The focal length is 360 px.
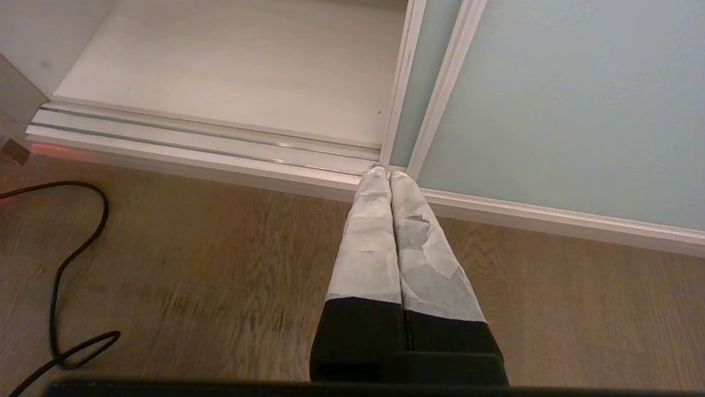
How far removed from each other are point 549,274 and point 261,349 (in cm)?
59.0

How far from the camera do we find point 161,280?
68.6 centimetres

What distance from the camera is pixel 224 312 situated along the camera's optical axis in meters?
0.668

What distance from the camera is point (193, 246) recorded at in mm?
718

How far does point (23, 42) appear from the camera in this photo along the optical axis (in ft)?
2.268

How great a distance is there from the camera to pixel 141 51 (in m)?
0.824

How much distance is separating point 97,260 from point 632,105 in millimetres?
926

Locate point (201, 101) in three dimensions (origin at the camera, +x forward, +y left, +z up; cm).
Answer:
(77.3, 33.3, 21.4)

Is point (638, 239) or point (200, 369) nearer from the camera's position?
point (200, 369)

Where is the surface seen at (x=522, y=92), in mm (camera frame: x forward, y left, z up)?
(452, -214, 136)

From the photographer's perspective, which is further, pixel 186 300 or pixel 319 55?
pixel 319 55

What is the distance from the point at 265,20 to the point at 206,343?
29.50 inches

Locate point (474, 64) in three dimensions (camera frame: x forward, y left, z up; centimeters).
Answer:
(42.3, -14.3, 16.1)

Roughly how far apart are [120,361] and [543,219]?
839 mm

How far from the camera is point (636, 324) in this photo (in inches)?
27.50

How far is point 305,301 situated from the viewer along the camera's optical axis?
0.683 metres

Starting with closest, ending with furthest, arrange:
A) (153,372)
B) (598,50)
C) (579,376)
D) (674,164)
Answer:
(598,50), (674,164), (153,372), (579,376)

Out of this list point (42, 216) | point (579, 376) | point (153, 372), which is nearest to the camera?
point (153, 372)

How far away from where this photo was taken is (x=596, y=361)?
665 millimetres

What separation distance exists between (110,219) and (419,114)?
65.7cm

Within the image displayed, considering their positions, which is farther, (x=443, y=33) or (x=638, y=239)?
(x=638, y=239)

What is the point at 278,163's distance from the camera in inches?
28.74

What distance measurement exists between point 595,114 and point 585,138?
0.160 feet
